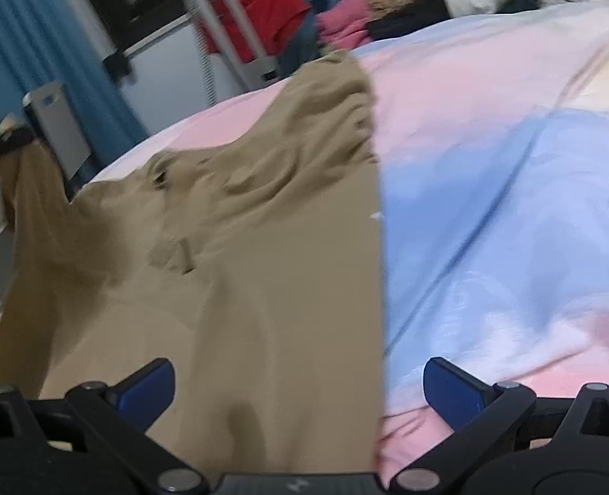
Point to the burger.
Not found.
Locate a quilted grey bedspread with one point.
Not in frame.
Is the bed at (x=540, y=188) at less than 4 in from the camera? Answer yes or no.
No.
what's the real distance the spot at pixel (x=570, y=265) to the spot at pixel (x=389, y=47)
17.8 in.
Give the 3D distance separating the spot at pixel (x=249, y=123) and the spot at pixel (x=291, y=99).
7.2 in.
